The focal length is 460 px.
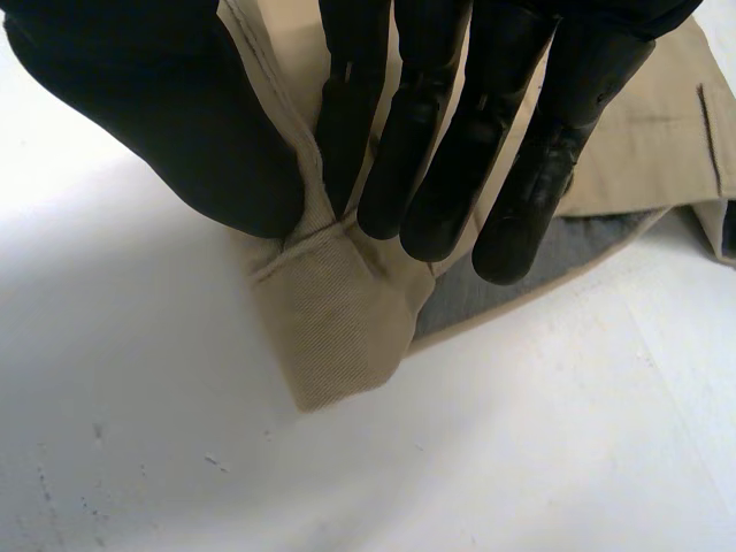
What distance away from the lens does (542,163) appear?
0.11 metres

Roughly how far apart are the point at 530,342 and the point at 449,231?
9.4 cm

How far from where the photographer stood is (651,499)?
0.20 metres

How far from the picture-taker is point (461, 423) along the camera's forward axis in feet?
0.55

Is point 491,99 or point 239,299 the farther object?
point 239,299

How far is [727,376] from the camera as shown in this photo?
0.24 m

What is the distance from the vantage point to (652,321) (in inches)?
9.05

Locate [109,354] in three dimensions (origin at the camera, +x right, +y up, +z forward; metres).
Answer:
(-0.073, -0.024, 0.130)

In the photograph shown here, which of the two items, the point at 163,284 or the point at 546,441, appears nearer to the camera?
the point at 163,284

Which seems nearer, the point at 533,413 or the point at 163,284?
the point at 163,284

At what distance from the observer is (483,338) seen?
0.18 metres

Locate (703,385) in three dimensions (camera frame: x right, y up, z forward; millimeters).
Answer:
(175, -59, 231)

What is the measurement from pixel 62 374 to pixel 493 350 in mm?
148

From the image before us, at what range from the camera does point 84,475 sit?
0.394 feet

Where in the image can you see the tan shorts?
[338, 311]

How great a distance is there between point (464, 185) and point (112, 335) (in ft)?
0.36

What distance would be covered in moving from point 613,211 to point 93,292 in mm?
245

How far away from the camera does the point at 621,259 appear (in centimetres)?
23.6
